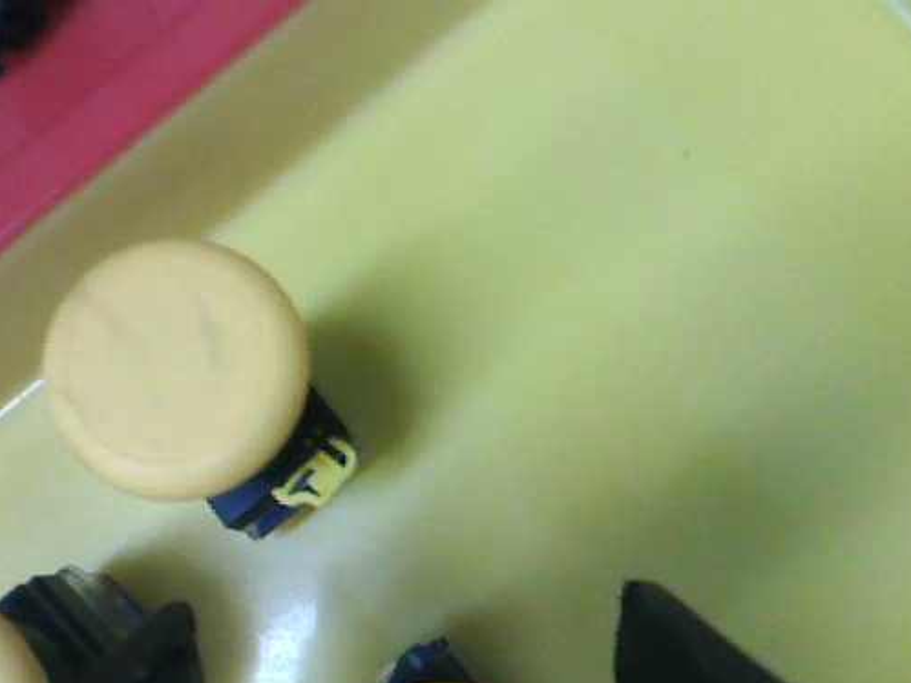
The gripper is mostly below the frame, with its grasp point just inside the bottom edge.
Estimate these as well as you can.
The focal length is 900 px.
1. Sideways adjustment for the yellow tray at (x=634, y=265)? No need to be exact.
Right by 0.05 m.
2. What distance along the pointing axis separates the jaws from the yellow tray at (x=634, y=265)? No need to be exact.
Around 0.11 m.
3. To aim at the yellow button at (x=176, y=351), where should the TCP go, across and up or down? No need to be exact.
Left by 0.04 m and up by 0.03 m.
